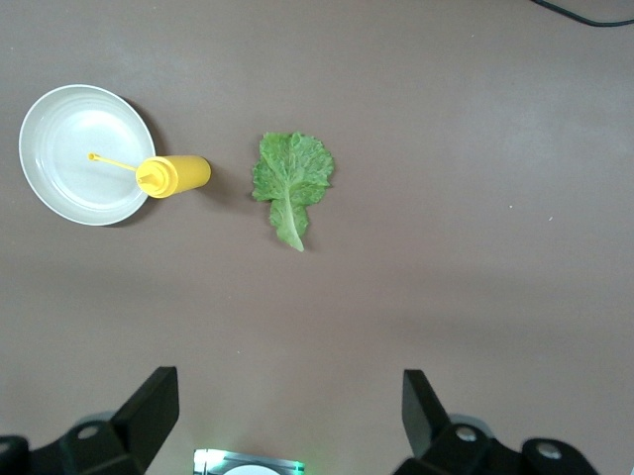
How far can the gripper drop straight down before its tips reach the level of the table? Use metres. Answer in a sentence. I'd estimate 0.432 m.
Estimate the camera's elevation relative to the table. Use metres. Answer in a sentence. It's 0.580 m up.
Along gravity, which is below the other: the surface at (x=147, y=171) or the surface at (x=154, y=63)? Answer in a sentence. It's the surface at (x=154, y=63).
